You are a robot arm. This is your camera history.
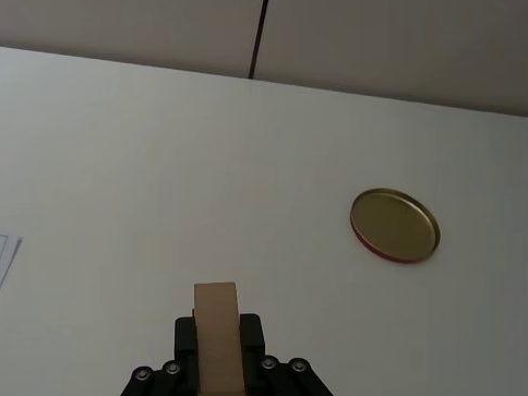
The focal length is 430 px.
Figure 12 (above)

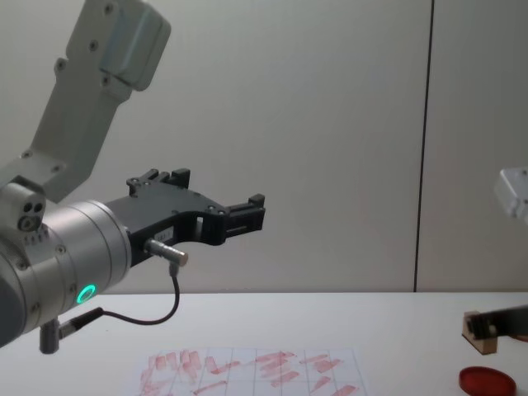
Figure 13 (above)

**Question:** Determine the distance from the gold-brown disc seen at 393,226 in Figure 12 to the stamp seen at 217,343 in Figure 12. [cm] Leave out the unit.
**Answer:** 19.1

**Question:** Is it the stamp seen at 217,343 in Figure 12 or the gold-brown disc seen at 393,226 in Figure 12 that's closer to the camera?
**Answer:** stamp

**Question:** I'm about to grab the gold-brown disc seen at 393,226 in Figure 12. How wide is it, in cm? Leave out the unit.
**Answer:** 6.2

